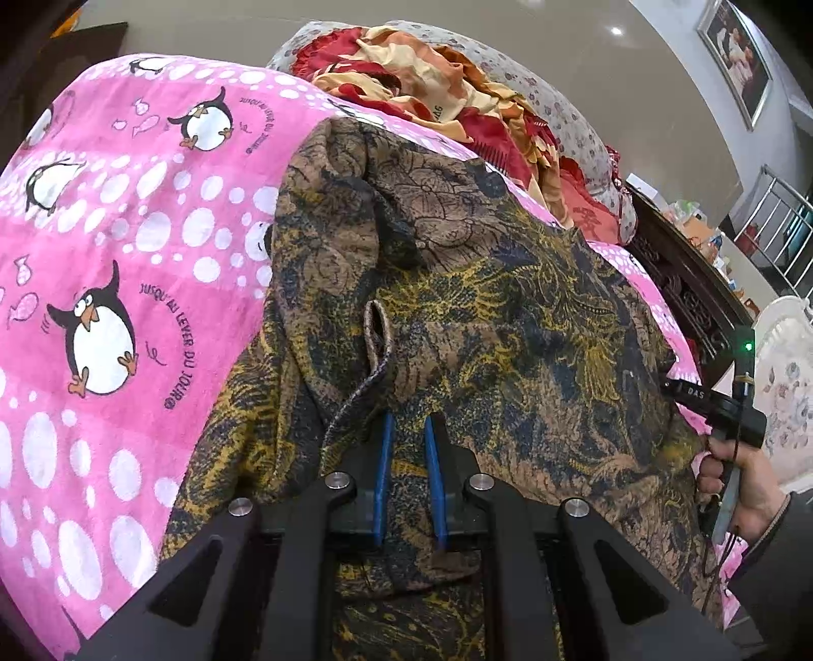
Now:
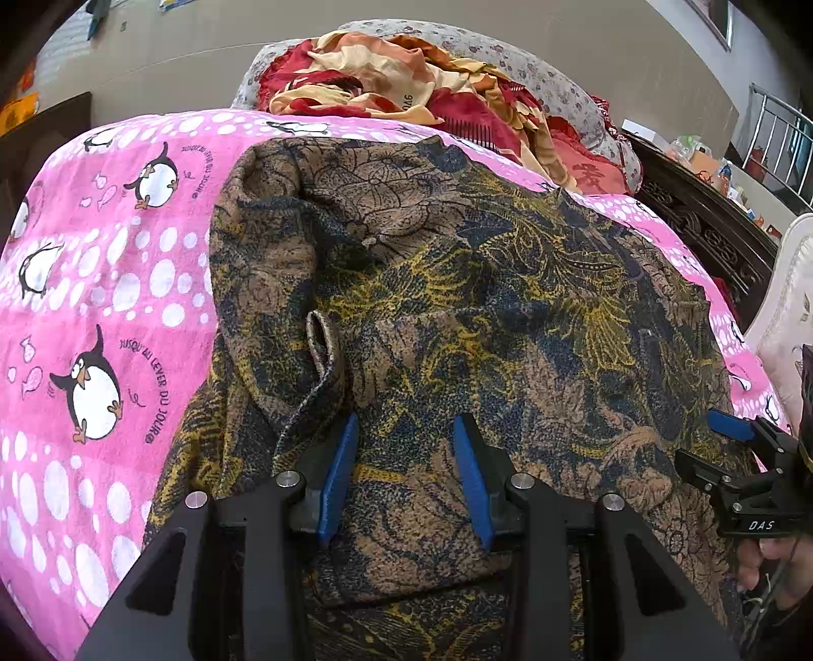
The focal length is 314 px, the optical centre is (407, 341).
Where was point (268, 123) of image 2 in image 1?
[328, 101]
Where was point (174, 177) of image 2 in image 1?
[228, 125]
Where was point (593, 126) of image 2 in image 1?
[600, 174]
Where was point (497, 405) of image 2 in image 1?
[514, 414]
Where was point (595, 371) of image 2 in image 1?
[590, 400]
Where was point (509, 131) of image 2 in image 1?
[523, 163]
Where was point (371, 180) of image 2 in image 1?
[423, 186]
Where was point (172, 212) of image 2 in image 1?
[220, 161]
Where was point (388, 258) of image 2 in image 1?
[431, 264]
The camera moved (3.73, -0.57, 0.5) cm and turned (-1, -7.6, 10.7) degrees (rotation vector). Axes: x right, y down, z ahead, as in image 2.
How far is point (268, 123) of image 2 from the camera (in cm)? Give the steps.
Match in image 1: (328, 101)
Lens distortion: too large to triangulate
Depth by eye ≈ 17.3 cm
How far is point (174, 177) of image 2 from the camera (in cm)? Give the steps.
Match in image 1: (228, 125)
Lens distortion: too large to triangulate
Depth by eye ≈ 13.5 cm
